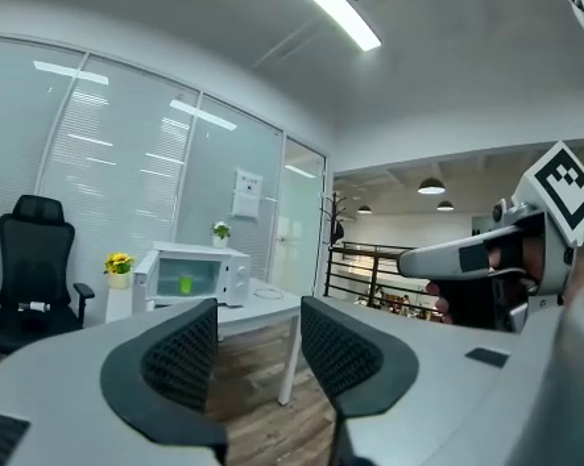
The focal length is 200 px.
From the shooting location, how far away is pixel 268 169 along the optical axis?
7.310 feet

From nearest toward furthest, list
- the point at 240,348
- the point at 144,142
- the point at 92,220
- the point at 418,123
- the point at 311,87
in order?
the point at 92,220 < the point at 144,142 < the point at 240,348 < the point at 418,123 < the point at 311,87

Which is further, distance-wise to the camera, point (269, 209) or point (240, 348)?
point (269, 209)

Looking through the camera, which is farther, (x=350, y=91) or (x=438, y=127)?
(x=350, y=91)

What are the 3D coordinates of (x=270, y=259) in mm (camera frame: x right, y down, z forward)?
(-243, 322, 2357)

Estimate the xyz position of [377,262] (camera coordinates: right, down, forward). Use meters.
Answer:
(1.188, 0.426, 2.759)

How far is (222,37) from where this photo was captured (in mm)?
1558

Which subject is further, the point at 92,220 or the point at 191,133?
the point at 191,133

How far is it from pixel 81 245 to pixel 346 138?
11.964 feet

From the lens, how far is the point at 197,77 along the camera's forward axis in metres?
1.47

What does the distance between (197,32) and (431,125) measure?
3040mm

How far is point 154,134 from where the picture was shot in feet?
4.29

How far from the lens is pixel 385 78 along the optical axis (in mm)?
2514

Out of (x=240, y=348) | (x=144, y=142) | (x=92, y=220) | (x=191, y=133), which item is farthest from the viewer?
(x=240, y=348)

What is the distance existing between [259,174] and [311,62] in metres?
2.14

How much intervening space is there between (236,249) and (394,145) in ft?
8.13

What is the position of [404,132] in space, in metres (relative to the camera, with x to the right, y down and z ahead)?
(1.584, -1.314, 2.402)

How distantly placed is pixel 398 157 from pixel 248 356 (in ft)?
9.57

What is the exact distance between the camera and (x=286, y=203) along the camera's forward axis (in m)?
2.54

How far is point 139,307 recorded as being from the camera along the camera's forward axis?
415 mm

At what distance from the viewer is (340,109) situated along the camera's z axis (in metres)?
3.13

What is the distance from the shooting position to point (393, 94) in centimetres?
246.1

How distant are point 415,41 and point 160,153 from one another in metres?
3.50
